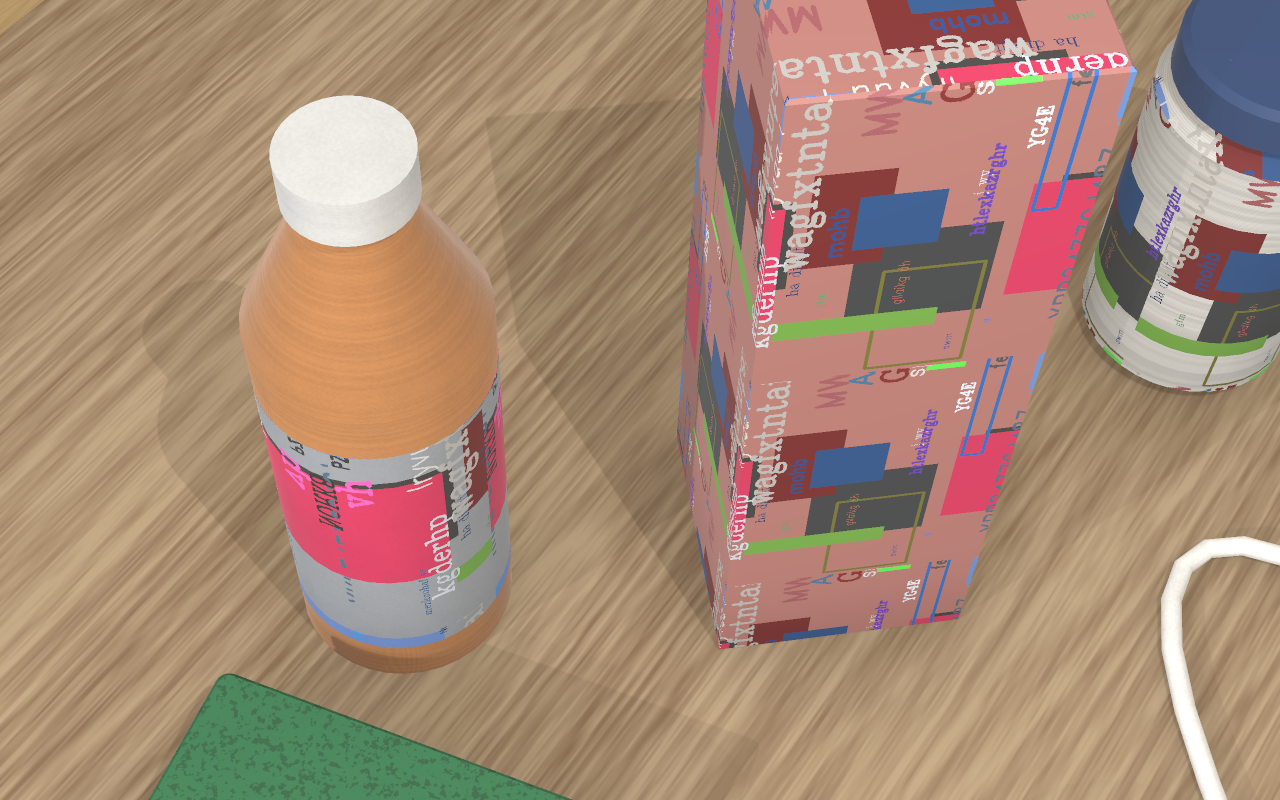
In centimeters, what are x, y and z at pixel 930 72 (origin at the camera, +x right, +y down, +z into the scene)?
(5.4, -6.1, 35.9)

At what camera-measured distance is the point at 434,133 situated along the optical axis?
63.4 cm

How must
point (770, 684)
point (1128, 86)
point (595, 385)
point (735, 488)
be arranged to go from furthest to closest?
point (595, 385) > point (770, 684) > point (735, 488) > point (1128, 86)

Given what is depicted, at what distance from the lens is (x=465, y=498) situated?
46.6 cm

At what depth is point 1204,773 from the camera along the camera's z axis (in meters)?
0.51

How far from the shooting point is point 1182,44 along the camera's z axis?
501 mm

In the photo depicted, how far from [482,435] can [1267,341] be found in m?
0.24

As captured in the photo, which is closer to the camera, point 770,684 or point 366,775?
point 366,775

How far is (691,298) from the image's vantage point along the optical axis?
504mm

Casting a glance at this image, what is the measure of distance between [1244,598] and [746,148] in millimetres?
231

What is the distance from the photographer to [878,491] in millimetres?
472

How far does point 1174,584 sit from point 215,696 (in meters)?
0.26

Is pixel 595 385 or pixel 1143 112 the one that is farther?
pixel 595 385

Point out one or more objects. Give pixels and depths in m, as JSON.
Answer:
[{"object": "box", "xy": [877, 289], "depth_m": 0.404}]

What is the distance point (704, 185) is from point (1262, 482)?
20.9 centimetres

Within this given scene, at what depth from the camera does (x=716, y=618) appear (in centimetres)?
52.6

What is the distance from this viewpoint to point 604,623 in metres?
0.53

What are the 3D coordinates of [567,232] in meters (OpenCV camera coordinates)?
(-0.023, -0.053, 0.612)
